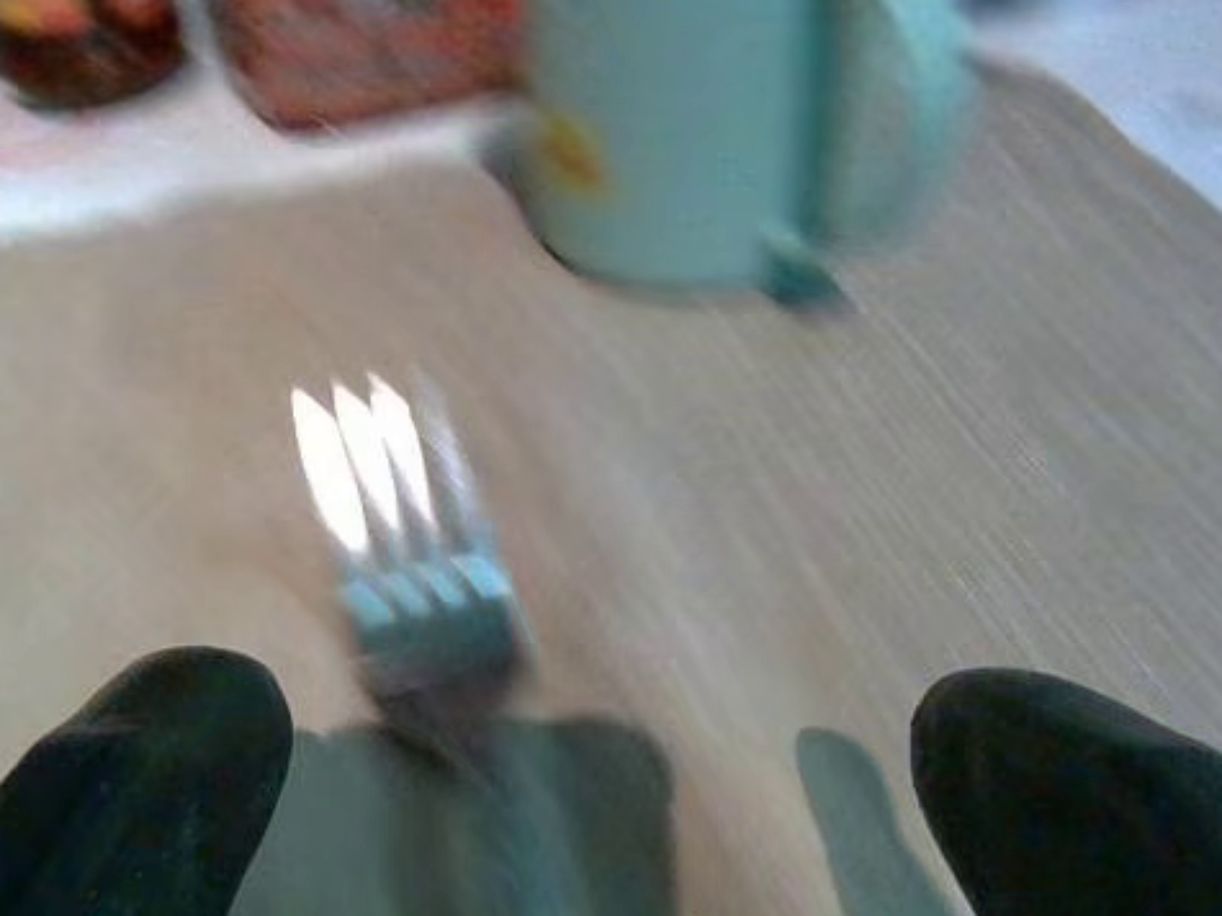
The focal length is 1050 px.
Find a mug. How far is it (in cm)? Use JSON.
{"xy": [737, 132], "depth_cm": 19.5}
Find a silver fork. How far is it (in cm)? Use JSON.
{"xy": [428, 600], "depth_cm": 17.9}
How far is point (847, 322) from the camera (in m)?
0.225
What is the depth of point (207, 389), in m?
0.225
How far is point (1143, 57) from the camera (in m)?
0.307
